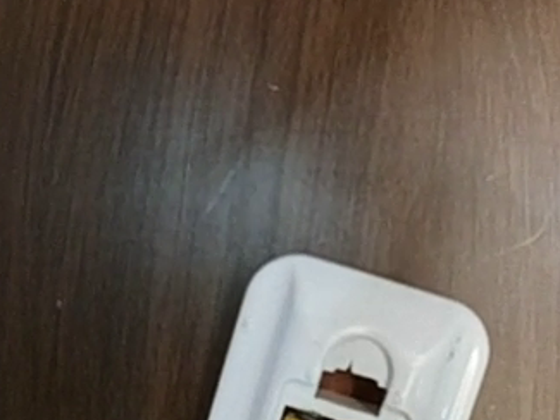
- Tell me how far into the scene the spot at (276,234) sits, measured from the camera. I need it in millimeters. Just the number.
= 125
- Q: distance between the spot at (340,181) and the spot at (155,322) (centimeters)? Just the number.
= 5.1
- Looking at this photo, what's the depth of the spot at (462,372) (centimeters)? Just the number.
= 10.7
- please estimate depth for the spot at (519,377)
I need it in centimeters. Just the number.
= 11.6
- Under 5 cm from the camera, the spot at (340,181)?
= No.
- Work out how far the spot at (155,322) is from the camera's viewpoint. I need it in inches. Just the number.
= 4.9
